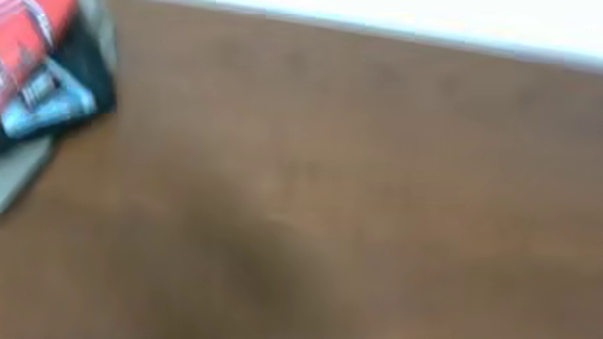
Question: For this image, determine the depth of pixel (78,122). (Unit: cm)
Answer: Pixel (78,122) sits about 54.0 cm away.

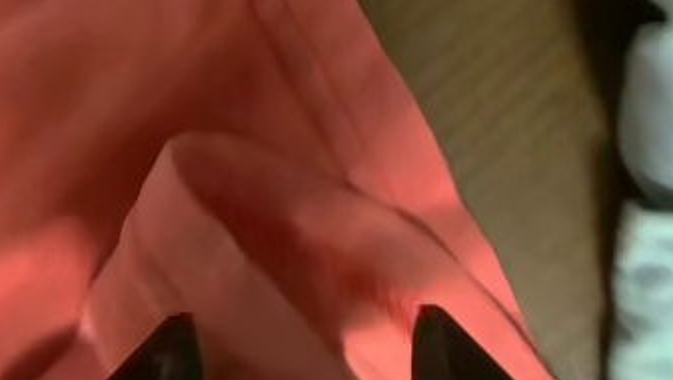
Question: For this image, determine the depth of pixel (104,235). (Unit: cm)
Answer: Pixel (104,235) sits about 12.3 cm away.

